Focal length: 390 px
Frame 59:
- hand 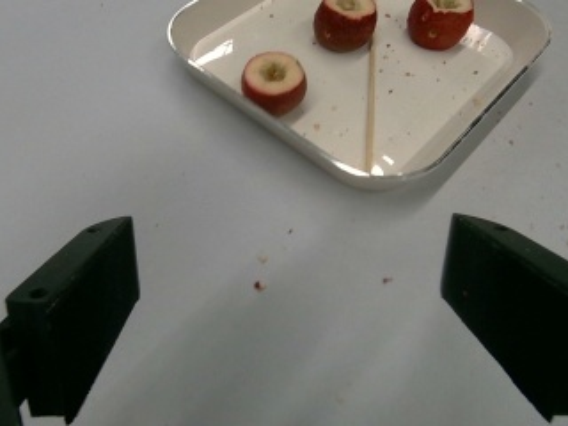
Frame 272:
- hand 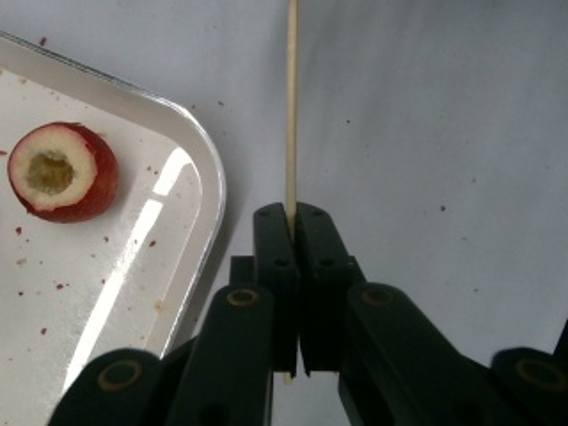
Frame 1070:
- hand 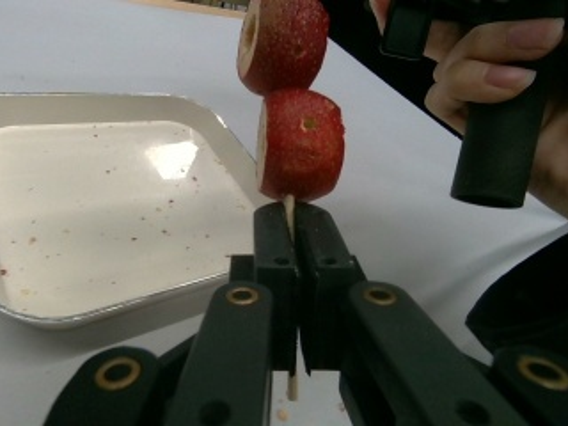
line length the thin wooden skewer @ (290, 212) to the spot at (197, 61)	31 cm
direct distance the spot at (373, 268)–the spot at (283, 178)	16 cm
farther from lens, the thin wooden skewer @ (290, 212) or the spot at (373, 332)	the thin wooden skewer @ (290, 212)
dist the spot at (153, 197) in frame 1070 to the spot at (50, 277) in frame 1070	7 cm
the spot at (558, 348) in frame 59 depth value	7 cm
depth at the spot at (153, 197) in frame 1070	21 cm
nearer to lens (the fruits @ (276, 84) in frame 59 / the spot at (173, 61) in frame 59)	the fruits @ (276, 84) in frame 59
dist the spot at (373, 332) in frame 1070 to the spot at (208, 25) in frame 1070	46 cm
